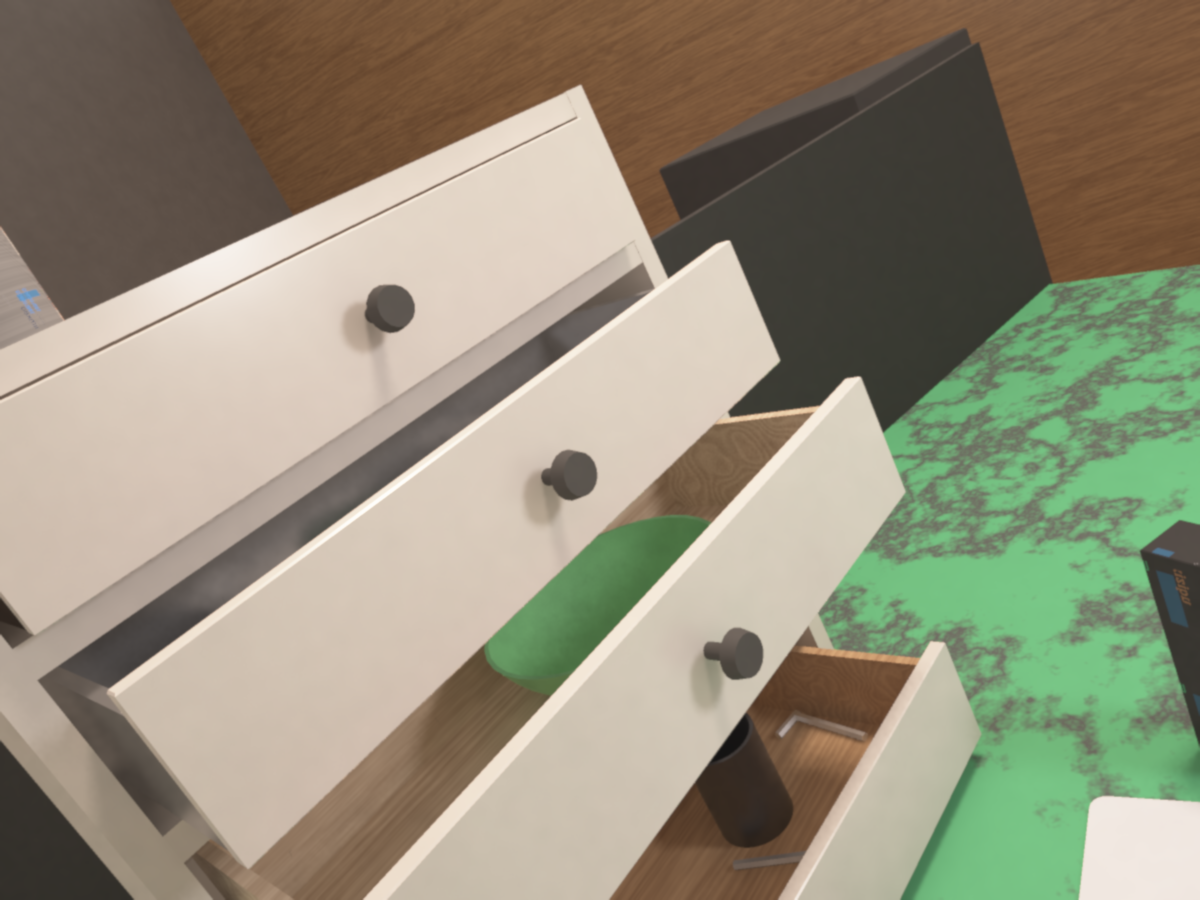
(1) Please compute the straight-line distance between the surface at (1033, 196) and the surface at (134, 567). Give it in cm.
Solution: The surface at (1033, 196) and the surface at (134, 567) are 296.4 cm apart.
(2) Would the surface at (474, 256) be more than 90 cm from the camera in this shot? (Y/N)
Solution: N.
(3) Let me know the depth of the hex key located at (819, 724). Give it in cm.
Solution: Along the camera's viewing axis, the hex key located at (819, 724) is 82.1 cm out.
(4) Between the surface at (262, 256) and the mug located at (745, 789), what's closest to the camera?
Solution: Of the surface at (262, 256) and the mug located at (745, 789), the lower depth value goes to the surface at (262, 256).
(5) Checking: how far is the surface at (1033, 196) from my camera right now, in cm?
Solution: In this image, the depth of the surface at (1033, 196) is roughly 280.8 cm.
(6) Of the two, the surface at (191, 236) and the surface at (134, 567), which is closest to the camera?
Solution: Comparing the surface at (191, 236) and the surface at (134, 567), the smaller distance from the camera belongs to the surface at (134, 567).
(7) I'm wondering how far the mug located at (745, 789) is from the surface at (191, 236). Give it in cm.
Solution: The direct distance between the surface at (191, 236) and the mug located at (745, 789) works out to 302.1 cm.
